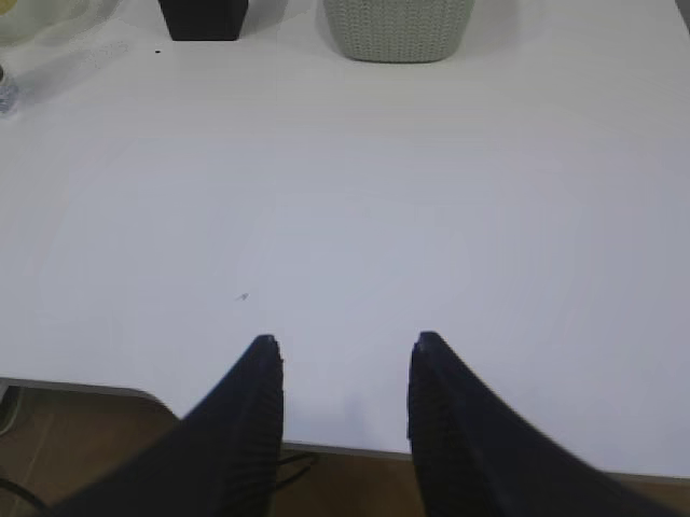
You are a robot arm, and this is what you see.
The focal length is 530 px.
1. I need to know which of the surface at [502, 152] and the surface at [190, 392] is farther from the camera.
surface at [502, 152]
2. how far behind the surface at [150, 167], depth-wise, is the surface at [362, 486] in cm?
57.0
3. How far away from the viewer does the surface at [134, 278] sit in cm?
40.1
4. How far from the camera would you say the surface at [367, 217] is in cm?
42.3
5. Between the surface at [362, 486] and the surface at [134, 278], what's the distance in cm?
80.5
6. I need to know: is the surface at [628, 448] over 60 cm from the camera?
nope
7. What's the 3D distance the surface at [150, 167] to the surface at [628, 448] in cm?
41.6
